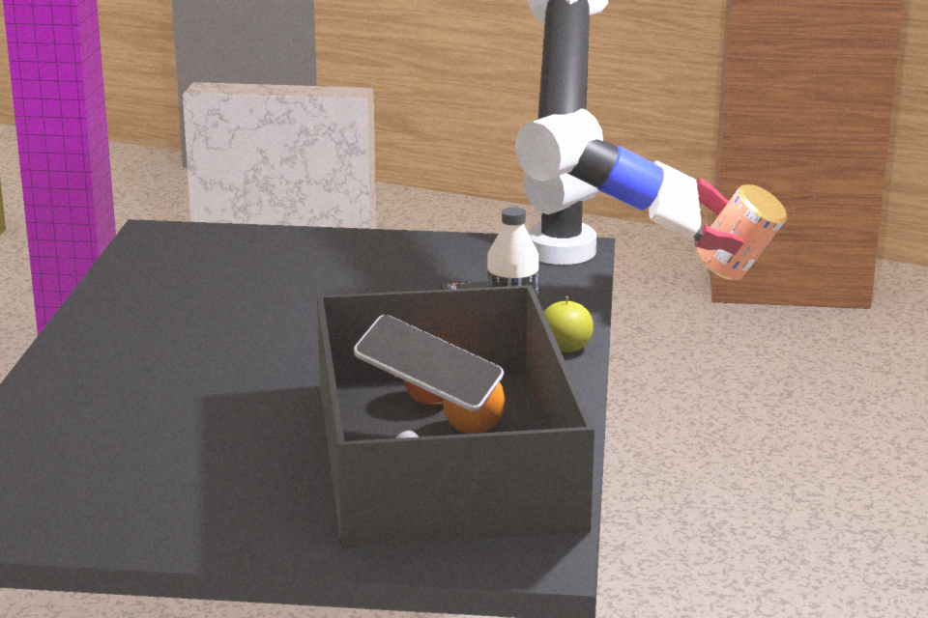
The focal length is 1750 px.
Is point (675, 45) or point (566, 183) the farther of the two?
point (675, 45)

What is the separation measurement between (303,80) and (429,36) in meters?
0.448

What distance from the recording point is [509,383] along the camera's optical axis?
7.001 ft

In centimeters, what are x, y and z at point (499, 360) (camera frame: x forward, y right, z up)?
(214.5, 4.3, -6.4)

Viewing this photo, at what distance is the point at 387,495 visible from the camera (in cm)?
177.1

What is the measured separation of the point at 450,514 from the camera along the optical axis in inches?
70.46

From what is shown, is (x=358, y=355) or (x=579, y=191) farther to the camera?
(x=579, y=191)

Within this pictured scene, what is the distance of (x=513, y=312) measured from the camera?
2.121m

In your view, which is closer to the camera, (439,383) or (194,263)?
(439,383)

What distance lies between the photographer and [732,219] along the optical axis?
2266mm

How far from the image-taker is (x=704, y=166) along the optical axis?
4.803 meters

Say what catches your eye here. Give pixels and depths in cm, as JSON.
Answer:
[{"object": "phone", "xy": [428, 362], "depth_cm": 197.4}]

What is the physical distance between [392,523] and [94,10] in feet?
6.768

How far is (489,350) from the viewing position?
84.15 inches

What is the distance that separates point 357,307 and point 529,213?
2941 mm

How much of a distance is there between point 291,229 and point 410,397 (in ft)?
1.973

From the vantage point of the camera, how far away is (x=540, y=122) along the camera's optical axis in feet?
7.211

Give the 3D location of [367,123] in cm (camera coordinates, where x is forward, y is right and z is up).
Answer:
(445.6, -24.5, 47.5)
